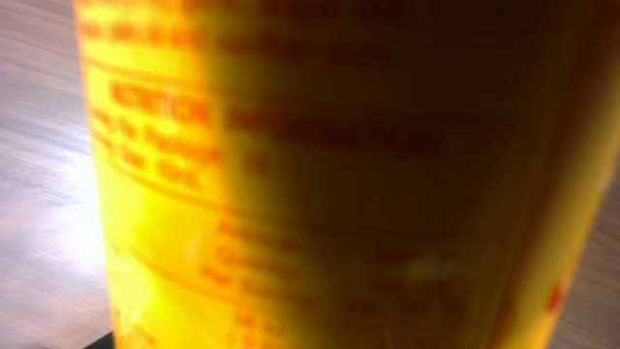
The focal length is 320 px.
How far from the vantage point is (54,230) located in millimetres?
260

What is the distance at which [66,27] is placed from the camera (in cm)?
33.3

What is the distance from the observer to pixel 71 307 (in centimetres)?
24.1

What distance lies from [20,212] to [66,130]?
81mm

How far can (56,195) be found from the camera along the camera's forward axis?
0.270 meters

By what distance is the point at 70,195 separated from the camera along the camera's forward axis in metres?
0.271

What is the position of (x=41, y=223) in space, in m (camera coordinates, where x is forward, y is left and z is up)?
(0.261, 0.223, -0.042)

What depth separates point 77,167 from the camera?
28.1cm

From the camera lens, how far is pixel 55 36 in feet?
1.078

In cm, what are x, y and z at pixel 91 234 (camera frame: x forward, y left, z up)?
(26.1, 18.1, -5.1)

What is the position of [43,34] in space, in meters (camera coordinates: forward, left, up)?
(0.328, 0.278, 0.146)

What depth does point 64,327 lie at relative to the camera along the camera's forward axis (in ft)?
0.775

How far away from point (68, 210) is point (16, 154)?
7.6 centimetres

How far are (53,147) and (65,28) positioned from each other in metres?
0.143

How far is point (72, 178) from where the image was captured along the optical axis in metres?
0.277

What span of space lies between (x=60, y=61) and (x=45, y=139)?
89 millimetres

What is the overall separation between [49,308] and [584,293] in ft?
1.470
